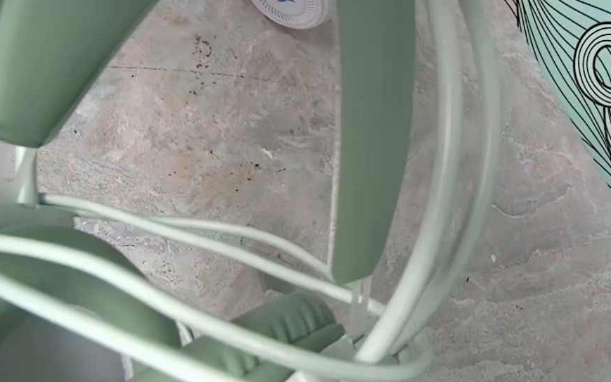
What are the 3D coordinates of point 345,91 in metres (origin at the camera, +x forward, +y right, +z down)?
(0.107, 0.010, -0.021)

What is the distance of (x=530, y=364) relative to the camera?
1.621 feet

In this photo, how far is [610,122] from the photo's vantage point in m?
0.599

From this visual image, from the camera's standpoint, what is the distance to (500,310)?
50.2 centimetres

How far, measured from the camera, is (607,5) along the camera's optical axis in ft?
1.800

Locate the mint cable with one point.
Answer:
[448,121]

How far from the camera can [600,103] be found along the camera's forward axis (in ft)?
1.972

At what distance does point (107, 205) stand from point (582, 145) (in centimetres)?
58.8

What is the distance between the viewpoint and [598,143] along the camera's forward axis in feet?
2.053

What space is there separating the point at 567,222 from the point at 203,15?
48.5cm

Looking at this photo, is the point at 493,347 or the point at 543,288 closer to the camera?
the point at 493,347

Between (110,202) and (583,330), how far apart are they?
0.530m

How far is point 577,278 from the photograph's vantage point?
55.0 cm

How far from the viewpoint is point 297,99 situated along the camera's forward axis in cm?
50.1

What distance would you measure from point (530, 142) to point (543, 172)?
42mm

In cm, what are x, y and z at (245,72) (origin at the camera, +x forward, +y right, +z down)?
(49.2, -5.1, -10.7)

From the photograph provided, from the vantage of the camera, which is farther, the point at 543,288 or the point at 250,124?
the point at 543,288
